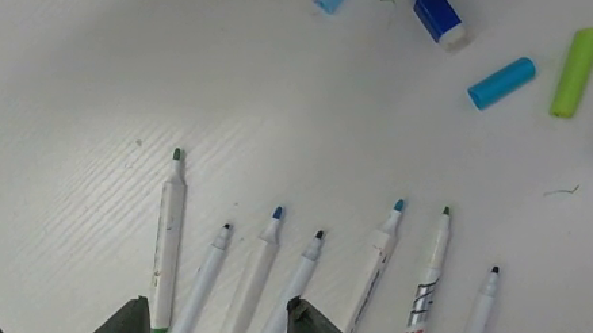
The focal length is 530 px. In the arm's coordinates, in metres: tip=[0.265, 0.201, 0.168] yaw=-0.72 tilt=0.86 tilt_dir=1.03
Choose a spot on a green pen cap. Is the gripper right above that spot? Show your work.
Green pen cap: pixel (584, 49)
Where the gripper would land: (274, 262)
Gap right in the picture ≈ 0.153 m
Gap up in the picture ≈ 0.108 m
Picture right, in the arm's axes = (cos(yaw), sin(yaw)) = (cos(-0.72), sin(-0.72)) = (0.752, -0.659)
Picture up, in the arm's axes = (-sin(yaw), cos(yaw)) = (0.659, 0.752)
Move = gap right × picture right + gap up × picture up = 0.153 × (0.752, -0.659) + 0.108 × (0.659, 0.752) = (0.186, -0.020) m
Goal = tip + move = (0.265, 0.201) + (0.186, -0.020) = (0.451, 0.181) m
Length of the move = √(0.186² + (-0.020)²) = 0.187 m
Lined up (within 0.02 m)? 0.187 ≥ 0.02, so no
